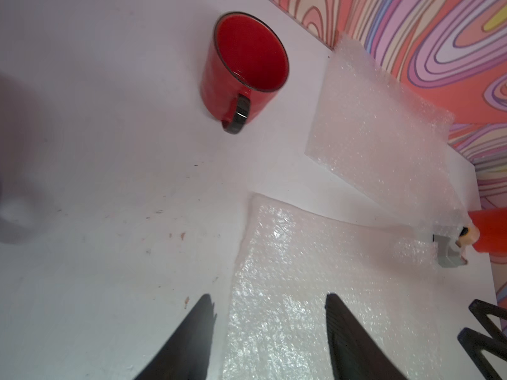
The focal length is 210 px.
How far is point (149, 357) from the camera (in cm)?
19.5
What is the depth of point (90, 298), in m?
0.185
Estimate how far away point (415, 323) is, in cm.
37.8
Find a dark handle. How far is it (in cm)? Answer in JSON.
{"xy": [232, 127], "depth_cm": 22.4}
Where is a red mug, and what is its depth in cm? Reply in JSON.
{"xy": [258, 66], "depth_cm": 28.0}
